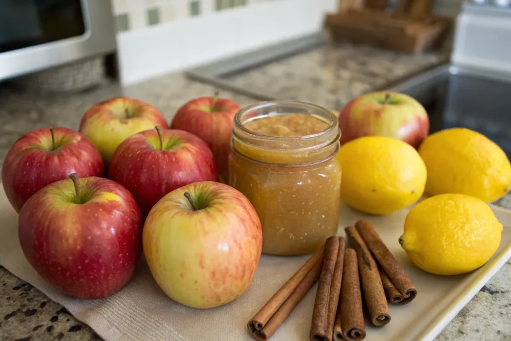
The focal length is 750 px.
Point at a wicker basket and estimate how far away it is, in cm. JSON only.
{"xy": [65, 78], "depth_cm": 86.1}
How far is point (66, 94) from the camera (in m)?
0.868
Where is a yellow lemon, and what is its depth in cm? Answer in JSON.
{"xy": [450, 233], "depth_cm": 51.5}
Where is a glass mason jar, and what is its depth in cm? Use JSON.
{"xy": [289, 174], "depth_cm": 53.6}
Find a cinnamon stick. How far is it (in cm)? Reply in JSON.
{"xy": [370, 280], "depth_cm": 51.0}
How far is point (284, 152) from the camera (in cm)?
53.0
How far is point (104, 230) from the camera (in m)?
0.481
